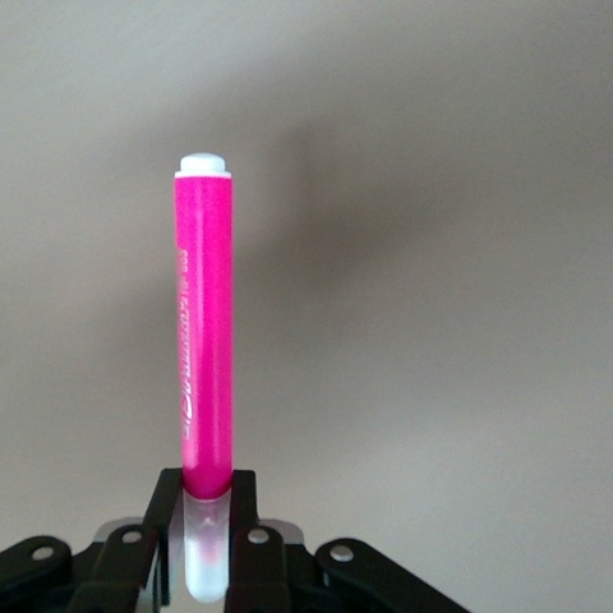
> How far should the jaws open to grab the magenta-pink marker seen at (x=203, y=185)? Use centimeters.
1.5
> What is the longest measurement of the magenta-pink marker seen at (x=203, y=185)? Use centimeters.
10.1
